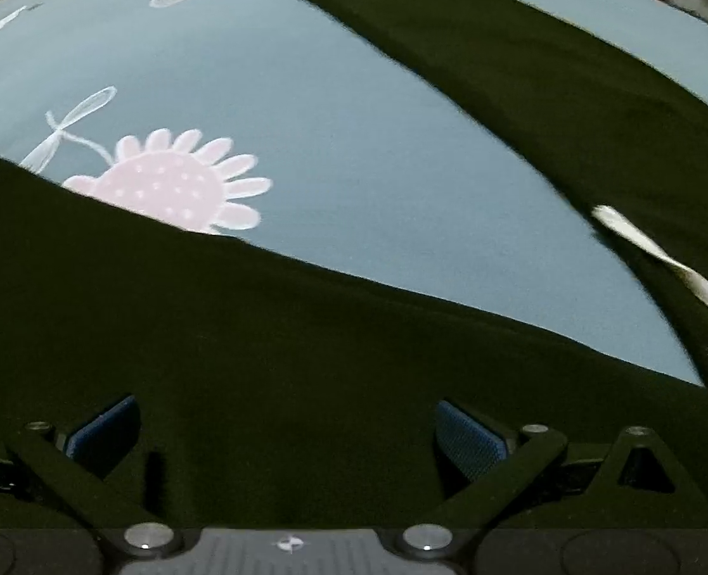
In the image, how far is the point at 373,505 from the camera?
0.488ft

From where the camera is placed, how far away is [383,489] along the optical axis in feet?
0.497

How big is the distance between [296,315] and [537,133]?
0.199 meters

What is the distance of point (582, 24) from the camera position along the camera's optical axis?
418 mm

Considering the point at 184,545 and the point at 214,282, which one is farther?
the point at 214,282

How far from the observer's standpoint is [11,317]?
7.72 inches

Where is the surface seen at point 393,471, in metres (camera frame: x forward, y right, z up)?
(0.155, 0.015, -0.064)

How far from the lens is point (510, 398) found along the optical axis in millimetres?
167

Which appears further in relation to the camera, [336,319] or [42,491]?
[336,319]

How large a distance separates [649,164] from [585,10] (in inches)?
13.33

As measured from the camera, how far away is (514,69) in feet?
1.077

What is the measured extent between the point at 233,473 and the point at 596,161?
265mm

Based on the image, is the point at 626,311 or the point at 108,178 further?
the point at 108,178

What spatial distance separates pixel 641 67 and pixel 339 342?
0.384 meters

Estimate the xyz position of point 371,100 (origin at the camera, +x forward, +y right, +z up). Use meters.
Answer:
(0.311, 0.015, 0.131)

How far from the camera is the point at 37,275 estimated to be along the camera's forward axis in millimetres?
212

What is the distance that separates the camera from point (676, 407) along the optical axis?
0.152m

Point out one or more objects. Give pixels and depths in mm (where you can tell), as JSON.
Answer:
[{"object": "blue-grey flowered bed sheet", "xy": [338, 121], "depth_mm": 296}, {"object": "white drawstring", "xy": [705, 289]}]
